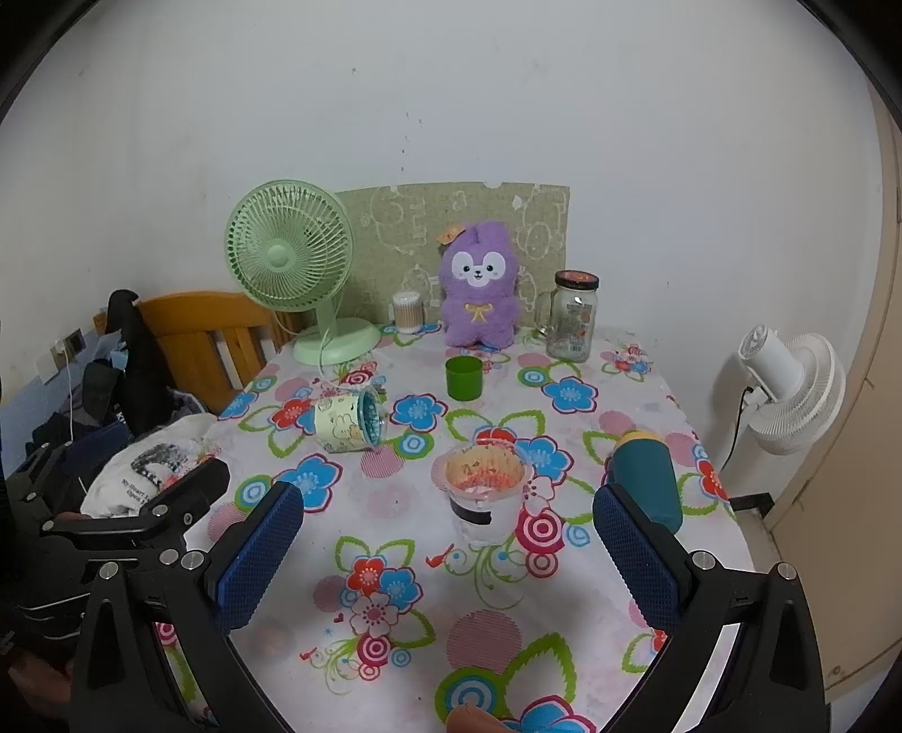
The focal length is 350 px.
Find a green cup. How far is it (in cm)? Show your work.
Pixel: (464, 378)
Opposite edges: (463, 355), (466, 401)
Apparent size = sqrt((466 - 463)^2 + (401 - 355)^2) = 46 px
Actual size ≈ 6.6 cm
Distance = focal length * actual size / apparent size = 350 * 6.6 / 46 = 50.2 cm
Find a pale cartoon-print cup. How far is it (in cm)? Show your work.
Pixel: (350, 423)
Opposite edges: (341, 393), (354, 451)
Apparent size = sqrt((354 - 341)^2 + (451 - 393)^2) = 59 px
Actual size ≈ 6.8 cm
Distance = focal length * actual size / apparent size = 350 * 6.8 / 59 = 40.3 cm
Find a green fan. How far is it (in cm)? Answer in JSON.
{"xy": [291, 254], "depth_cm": 43.6}
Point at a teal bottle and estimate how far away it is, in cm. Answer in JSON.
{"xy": [646, 477], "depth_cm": 27.8}
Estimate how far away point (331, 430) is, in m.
0.37
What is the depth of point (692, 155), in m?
0.43
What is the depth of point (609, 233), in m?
0.56
